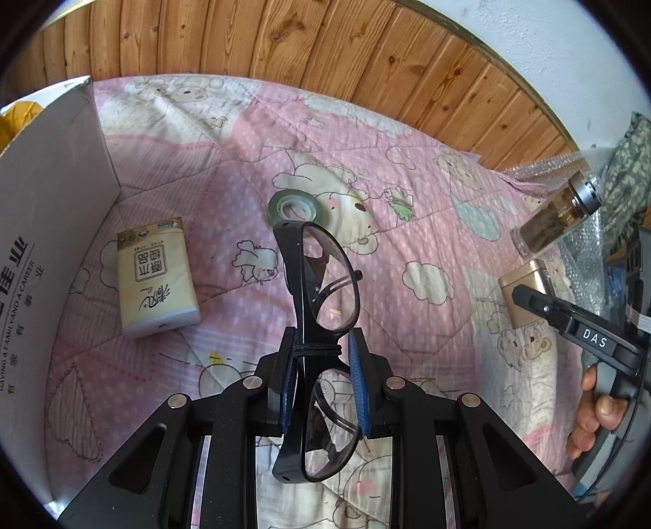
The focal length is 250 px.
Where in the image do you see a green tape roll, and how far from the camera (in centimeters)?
(296, 208), 21.4 centimeters

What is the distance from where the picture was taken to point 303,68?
311 mm

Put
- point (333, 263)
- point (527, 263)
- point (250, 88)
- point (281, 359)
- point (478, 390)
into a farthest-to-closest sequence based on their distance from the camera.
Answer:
1. point (250, 88)
2. point (478, 390)
3. point (527, 263)
4. point (333, 263)
5. point (281, 359)

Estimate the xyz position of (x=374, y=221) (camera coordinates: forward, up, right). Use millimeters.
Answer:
(233, 45, 49)

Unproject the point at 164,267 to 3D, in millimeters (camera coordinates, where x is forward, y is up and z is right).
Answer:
(134, 1, -98)

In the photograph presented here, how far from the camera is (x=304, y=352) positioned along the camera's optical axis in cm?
10.2

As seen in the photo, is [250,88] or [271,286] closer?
[271,286]

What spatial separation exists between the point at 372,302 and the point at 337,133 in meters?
0.231

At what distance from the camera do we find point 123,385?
4.40 inches

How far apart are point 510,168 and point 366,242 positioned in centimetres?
51.2

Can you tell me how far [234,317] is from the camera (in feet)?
0.521

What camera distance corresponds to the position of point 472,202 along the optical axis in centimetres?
33.6

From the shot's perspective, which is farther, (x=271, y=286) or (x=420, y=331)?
(x=420, y=331)

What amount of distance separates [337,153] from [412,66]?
0.764 feet

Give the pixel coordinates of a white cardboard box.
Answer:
[45,228]

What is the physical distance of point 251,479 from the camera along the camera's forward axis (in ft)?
0.147

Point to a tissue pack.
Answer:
[157, 275]

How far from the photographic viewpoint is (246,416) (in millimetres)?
62

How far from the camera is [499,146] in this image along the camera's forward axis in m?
0.397

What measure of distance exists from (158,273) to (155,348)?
0.050 metres
